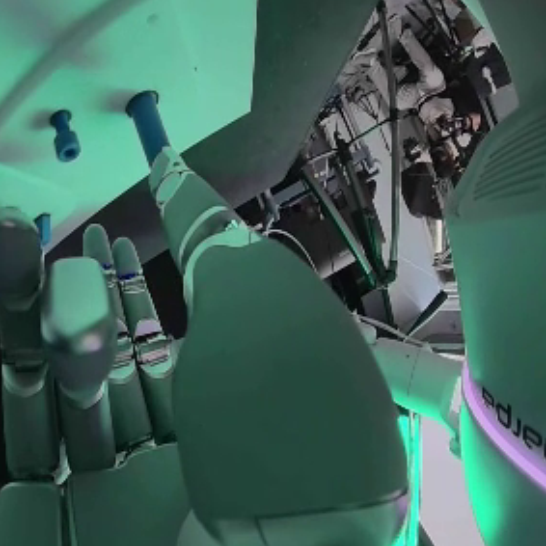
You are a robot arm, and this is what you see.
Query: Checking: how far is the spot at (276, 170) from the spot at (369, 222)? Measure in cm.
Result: 30.2
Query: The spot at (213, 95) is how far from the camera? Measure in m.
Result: 0.177
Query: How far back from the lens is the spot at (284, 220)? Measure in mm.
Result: 1623
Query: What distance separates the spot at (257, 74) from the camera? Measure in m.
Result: 0.190
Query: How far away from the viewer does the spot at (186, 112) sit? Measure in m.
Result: 0.173
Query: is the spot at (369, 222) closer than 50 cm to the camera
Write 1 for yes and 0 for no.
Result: 0
